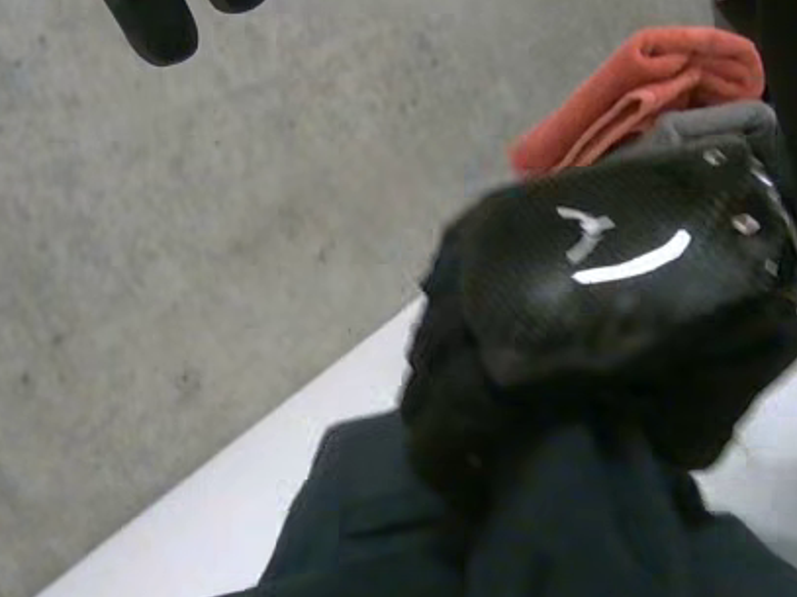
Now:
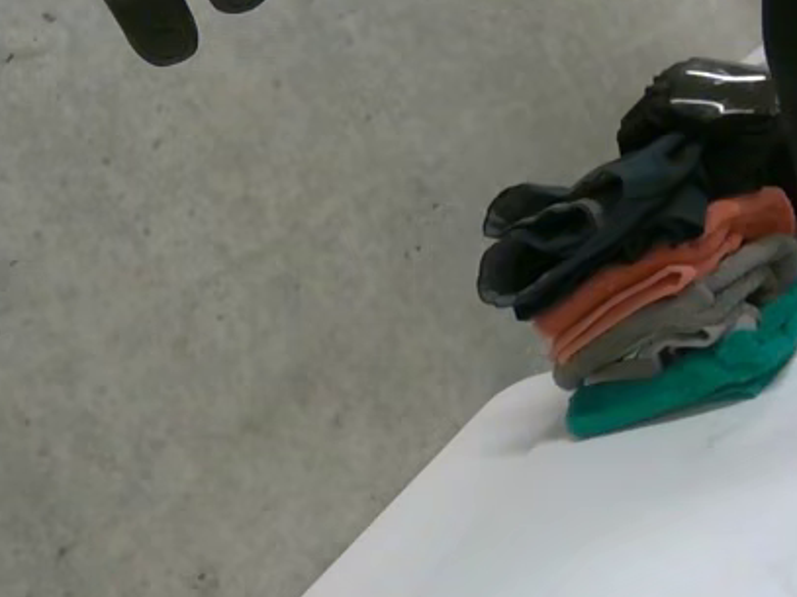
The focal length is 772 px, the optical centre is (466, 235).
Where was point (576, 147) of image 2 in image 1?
[584, 26]
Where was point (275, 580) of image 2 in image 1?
[252, 391]
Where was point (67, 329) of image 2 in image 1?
[68, 134]
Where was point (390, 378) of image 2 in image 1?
[376, 223]
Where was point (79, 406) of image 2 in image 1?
[77, 208]
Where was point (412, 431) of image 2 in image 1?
[392, 275]
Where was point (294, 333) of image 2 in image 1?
[287, 168]
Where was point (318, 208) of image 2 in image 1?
[319, 49]
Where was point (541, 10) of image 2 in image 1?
out of view
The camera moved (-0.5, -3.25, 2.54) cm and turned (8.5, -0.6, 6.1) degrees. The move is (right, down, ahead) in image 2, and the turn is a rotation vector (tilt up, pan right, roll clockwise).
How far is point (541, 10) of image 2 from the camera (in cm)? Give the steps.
Same point in image 1: out of view, so can't triangulate
Depth by eye ≈ 136.6 cm
